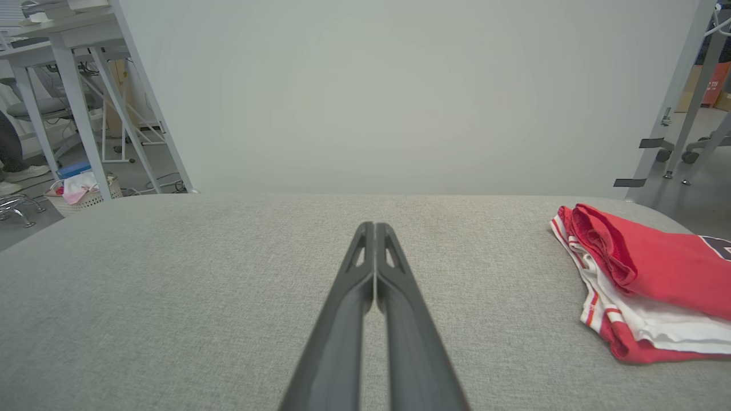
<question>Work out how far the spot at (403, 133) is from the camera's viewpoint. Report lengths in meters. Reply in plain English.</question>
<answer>In camera coordinates, the spot at (403, 133) has a depth of 0.660 m.</answer>
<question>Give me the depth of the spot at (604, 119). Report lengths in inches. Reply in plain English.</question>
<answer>In this image, the depth of the spot at (604, 119) is roughly 22.2 in.</answer>
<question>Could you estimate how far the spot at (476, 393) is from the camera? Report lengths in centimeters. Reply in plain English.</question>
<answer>The camera sees the spot at (476, 393) at a depth of 19.6 cm.</answer>
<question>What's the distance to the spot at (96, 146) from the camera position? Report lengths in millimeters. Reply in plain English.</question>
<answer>Relative to the camera, the spot at (96, 146) sits at a depth of 1084 mm.</answer>
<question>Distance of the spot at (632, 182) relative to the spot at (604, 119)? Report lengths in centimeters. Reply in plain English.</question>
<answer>Between the spot at (604, 119) and the spot at (632, 182), the distance is 18.5 cm.</answer>
